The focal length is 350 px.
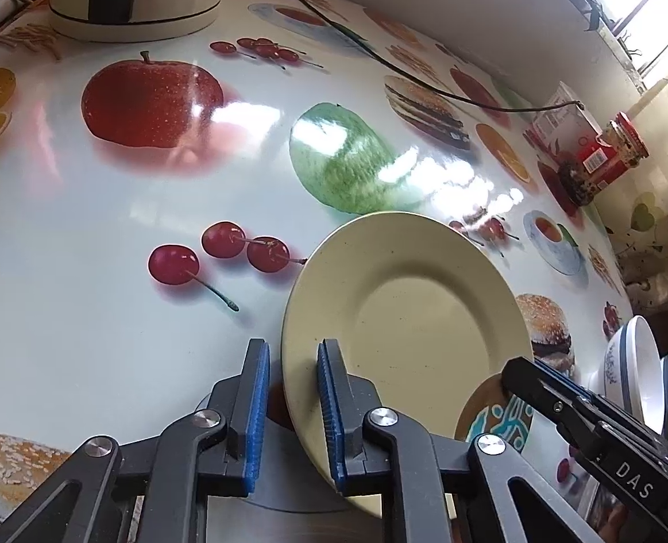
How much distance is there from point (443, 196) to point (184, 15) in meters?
0.222

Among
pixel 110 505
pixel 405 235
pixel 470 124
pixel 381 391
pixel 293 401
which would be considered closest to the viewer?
pixel 110 505

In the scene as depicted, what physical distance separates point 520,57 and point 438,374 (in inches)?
21.17

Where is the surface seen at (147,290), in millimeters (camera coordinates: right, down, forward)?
(-72, 8, 124)

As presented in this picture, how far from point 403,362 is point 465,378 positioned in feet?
0.131

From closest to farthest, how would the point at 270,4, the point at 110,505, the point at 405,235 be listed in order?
the point at 110,505, the point at 405,235, the point at 270,4

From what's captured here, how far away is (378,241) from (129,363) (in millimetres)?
120

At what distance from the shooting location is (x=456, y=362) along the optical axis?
16.8cm

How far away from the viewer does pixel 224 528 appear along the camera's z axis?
10.1 centimetres

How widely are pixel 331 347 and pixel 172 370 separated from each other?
60 mm

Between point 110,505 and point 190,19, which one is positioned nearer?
point 110,505

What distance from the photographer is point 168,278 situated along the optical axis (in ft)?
0.426

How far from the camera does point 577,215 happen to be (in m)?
0.377

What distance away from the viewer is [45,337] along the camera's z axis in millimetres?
97

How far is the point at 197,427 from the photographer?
7.2cm

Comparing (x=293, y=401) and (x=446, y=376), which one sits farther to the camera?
(x=446, y=376)

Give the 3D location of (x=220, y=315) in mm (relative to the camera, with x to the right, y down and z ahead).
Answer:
(-45, 18, 134)

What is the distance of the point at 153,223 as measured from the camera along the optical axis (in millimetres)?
135

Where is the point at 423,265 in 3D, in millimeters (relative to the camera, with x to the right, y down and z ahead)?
(46, -3, 176)

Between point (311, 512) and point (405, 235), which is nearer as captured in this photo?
point (311, 512)

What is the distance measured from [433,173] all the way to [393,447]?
21.1 cm

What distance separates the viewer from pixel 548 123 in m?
0.405

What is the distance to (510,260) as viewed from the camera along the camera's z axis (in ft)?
0.803
